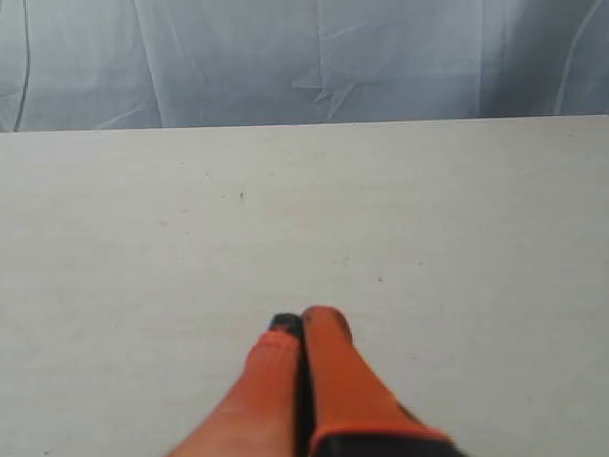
Pixel (150, 428) lies at roughly 312 mm from the camera.
Measured from the camera, pixel (331, 249) is 458 mm away.
The camera's distance to pixel (116, 214) comes out to 500 mm.
